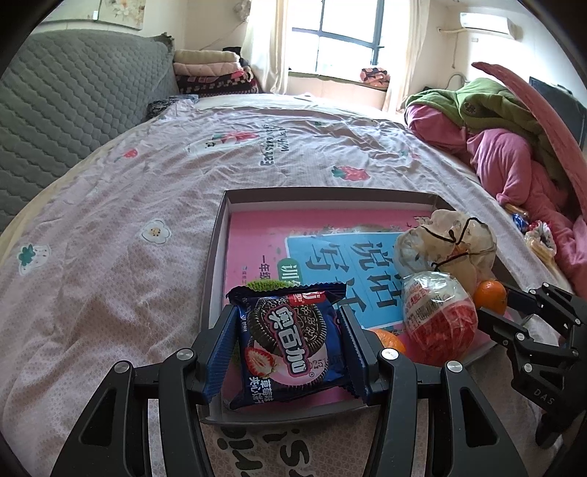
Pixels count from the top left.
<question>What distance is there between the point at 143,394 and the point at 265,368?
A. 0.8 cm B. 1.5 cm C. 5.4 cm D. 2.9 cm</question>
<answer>C</answer>
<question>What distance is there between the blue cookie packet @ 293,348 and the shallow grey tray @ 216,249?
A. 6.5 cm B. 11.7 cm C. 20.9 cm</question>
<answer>B</answer>
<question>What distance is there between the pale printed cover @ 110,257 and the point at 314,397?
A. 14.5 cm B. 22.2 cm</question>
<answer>B</answer>
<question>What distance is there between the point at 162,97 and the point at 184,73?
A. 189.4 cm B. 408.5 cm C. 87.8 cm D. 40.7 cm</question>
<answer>D</answer>
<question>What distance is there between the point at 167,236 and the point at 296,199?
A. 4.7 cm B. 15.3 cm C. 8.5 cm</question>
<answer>B</answer>
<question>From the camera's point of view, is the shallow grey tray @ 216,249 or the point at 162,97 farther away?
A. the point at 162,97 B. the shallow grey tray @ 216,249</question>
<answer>A</answer>
